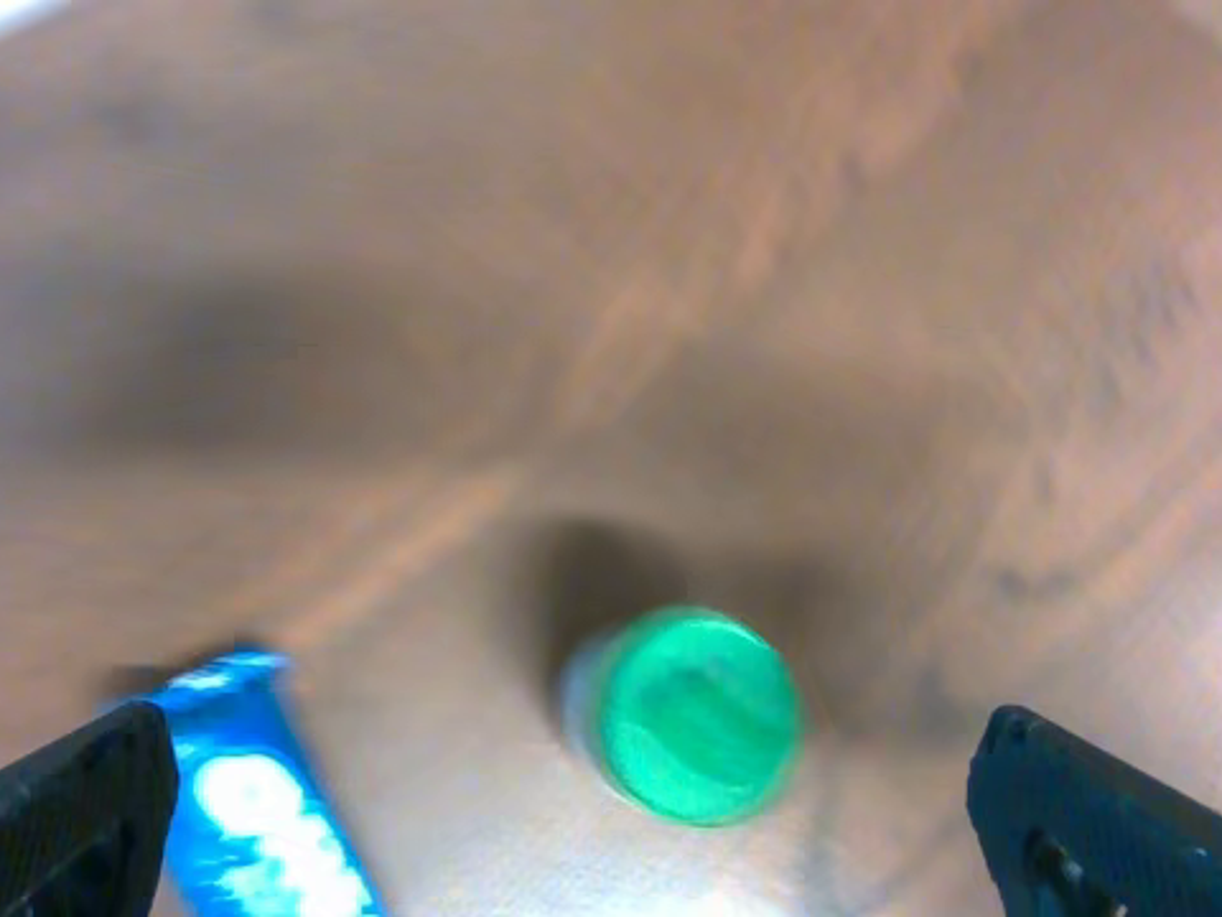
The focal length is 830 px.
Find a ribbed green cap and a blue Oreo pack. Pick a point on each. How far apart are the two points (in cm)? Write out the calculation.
Ribbed green cap: at (698, 724), depth ≈ 27.1 cm
Blue Oreo pack: at (258, 849), depth ≈ 29.6 cm
Gap in the image plane ≈ 16.4 cm
Depth gap = 29.6 - 27.1 = 2.5 cm
Straight-line distance = √(gap in the image plane² + depth gap²) = √(16.4² + 2.5²) = 16.6 cm
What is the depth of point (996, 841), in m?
0.090
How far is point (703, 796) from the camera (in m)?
0.266
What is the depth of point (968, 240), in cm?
46.4
